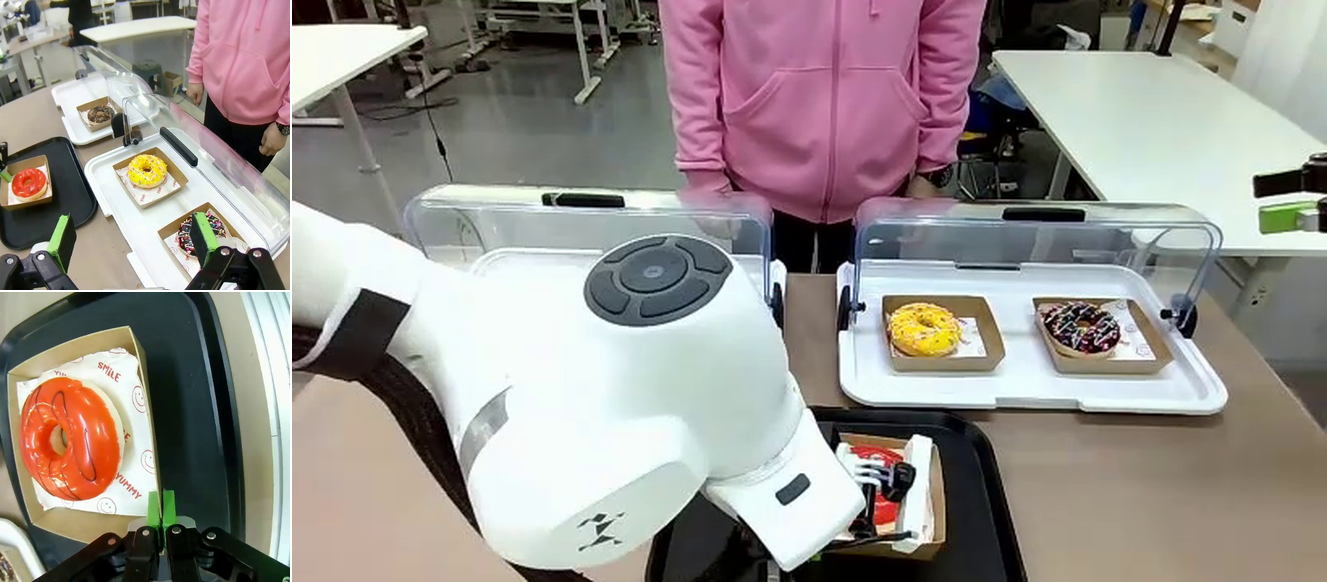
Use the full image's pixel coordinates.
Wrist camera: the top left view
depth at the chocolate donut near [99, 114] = 71.8cm
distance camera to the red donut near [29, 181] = 47.5cm
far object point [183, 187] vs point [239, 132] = point [239, 132]
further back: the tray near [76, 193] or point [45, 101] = point [45, 101]
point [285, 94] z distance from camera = 49.7cm
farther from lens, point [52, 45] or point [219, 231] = point [52, 45]
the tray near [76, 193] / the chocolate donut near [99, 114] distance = 30.0cm
